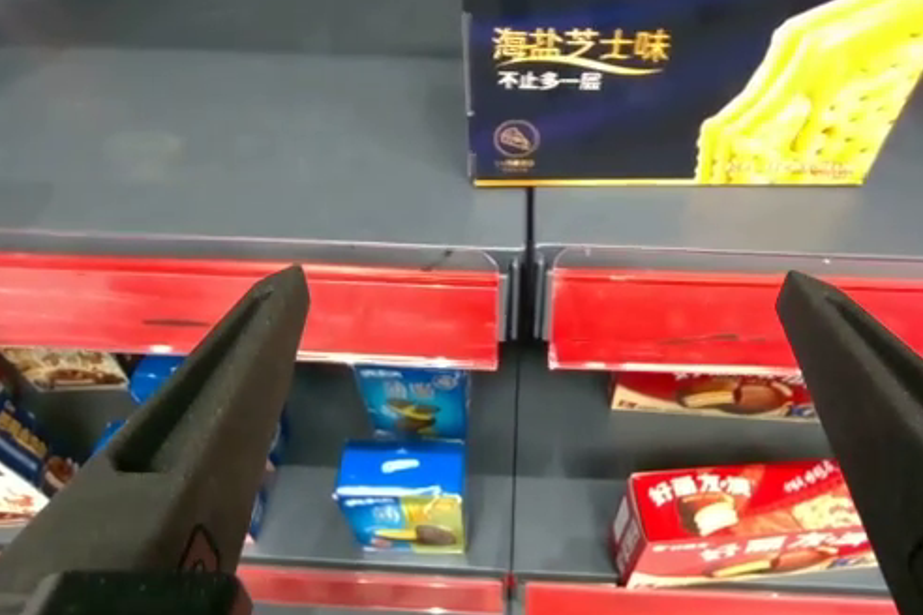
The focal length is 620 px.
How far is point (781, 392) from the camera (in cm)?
61.4
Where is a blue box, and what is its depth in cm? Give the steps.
Position in the image: (400, 484)
Edges: (334, 495), (462, 498)
Apparent size = √((462 - 334)² + (498 - 495)²) = 128 px
Actual size ≈ 10.1 cm
Depth = focal length × actual size / apparent size = 620 × 10.1 / 128 = 48.9 cm
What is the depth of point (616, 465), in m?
0.63
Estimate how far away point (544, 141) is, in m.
0.24
